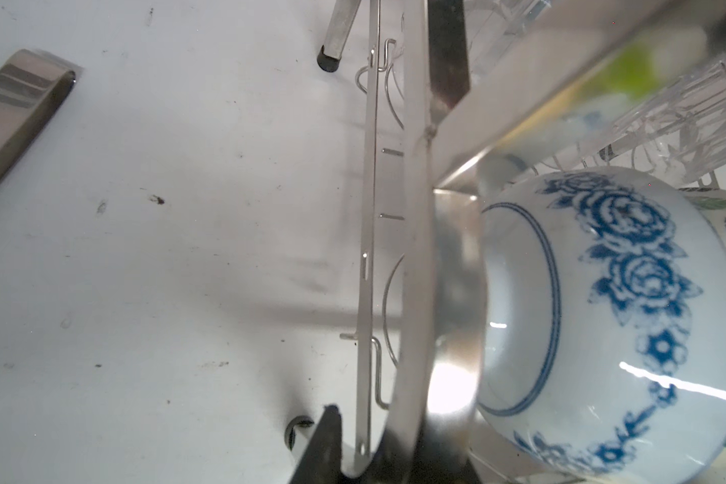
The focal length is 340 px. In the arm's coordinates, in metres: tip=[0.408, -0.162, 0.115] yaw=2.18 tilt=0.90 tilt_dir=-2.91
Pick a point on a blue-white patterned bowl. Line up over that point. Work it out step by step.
Blue-white patterned bowl: pixel (608, 328)
Spot straight below the gripper: (297, 393)
Offset right in the picture: about 0.054 m
Offset up in the picture: about 0.022 m
Picture right, in the arm's axes = (cos(yaw), sin(yaw)) = (cos(2.18), sin(2.18)) = (-0.572, 0.820)
Picture up, in the arm's axes = (-sin(yaw), cos(yaw)) = (-0.820, -0.572)
Move = offset right * picture right + offset up * picture up = 0.054 * (-0.572, 0.820) + 0.022 * (-0.820, -0.572) = (-0.049, 0.032) m
Target = tip + move = (0.408, -0.162) + (-0.049, 0.032) = (0.359, -0.130) m
Distance to move = sqrt((-0.049)^2 + 0.032^2) = 0.059 m
Lined up to begin with (within 0.02 m)? 0.059 >= 0.02, so no
